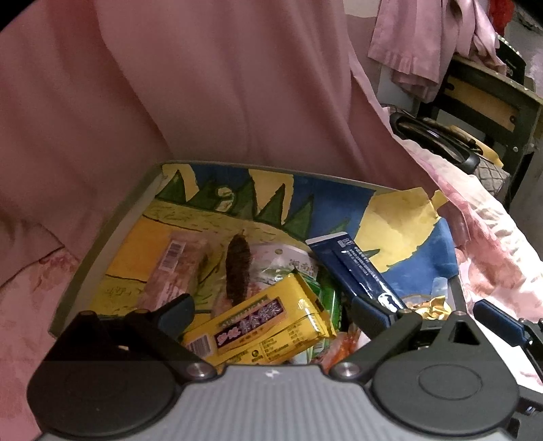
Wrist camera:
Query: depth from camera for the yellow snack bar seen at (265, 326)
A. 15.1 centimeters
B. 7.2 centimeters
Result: A
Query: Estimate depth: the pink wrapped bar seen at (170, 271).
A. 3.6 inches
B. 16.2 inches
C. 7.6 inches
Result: C
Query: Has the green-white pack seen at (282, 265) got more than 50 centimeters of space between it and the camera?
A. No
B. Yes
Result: A
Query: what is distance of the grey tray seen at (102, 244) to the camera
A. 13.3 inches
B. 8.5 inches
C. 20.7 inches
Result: B
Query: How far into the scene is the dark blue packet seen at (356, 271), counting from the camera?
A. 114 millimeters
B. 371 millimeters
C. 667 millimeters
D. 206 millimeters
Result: D
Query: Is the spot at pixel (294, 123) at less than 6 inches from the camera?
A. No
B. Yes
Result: A
